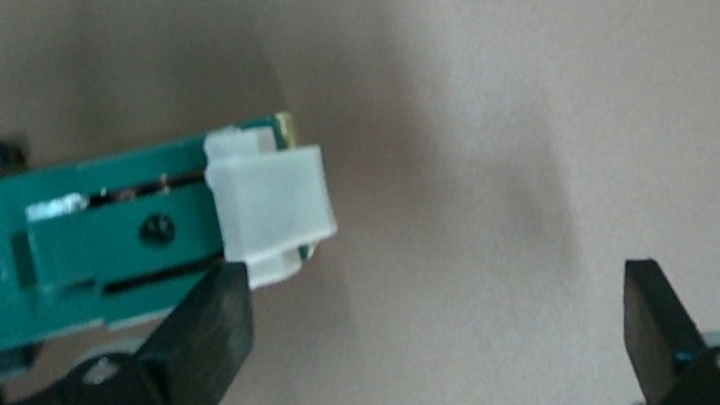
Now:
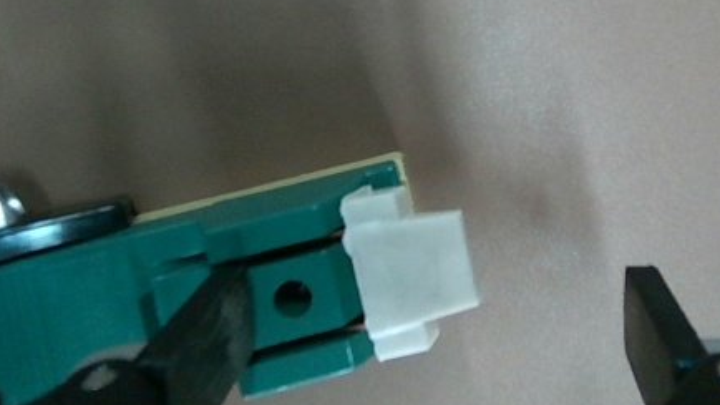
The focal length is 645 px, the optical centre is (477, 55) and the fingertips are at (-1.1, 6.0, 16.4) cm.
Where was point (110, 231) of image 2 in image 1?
out of view
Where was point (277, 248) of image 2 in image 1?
[144, 183]
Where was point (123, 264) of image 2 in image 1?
[0, 205]
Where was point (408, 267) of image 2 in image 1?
[266, 198]
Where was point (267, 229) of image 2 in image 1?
[134, 165]
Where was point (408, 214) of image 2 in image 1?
[269, 150]
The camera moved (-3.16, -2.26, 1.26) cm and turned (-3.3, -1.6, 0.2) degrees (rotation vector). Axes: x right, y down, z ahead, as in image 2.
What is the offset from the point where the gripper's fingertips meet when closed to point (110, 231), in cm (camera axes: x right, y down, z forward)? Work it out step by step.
In image 1: out of view, so can't triangulate
Depth ~ 16.7 cm
Right of the camera = (x - centre x) * depth / focal length = (110 - 477) * 16.7 / 645 = -9.5 cm
Down from the camera = (y - centre y) * depth / focal length = (231 - 55) * 16.7 / 645 = 4.6 cm
Offset = (right, down, depth) - fingertips = (-9.5, 4.6, 16.7) - (-1.1, 6.0, 16.4) = (-8.4, -1.4, 0.3) cm
Between the fingers? no
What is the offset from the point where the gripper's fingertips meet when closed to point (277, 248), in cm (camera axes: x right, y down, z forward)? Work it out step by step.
In image 1: (144, 183)
Lens distortion: small
Without the rotation = (144, 183) rotated by (3.3, 1.6, -0.2) degrees = (170, 144)
Shift in x = 170 - 277 = -107 px
Pixels from centre = 170 - 477 = -307 px
Depth = (focal length * move right - pixels from centre * move ahead) / shift = (645 * (-3.16) - (-307) * 1.26) / (-107) = (-2038.2 - (-386.82)) / (-107) = -1651.38 / (-107) = 15.4 cm
Right of the camera = (x - centre x) * depth / focal length = (277 - 477) * 15.4 / 645 = -4.8 cm
Down from the camera = (y - centre y) * depth / focal length = (248 - 55) * 15.4 / 645 = 4.6 cm
Offset = (right, down, depth) - fingertips = (-4.8, 4.6, 15.4) - (-1.1, 6.0, 16.4) = (-3.7, -1.4, -1.0) cm
Between the fingers? maybe
